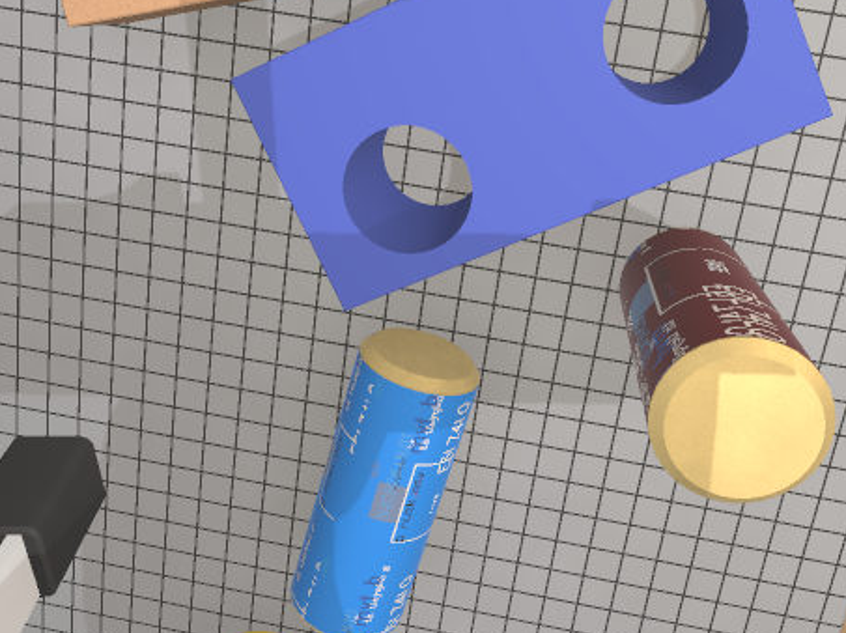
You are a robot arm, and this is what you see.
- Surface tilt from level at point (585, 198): 0 deg
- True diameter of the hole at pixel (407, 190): 45 mm
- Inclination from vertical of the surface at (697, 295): 0 deg
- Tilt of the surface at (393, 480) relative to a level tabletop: 10 deg
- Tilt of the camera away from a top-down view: 22 deg
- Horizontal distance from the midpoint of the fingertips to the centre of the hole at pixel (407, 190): 42 mm
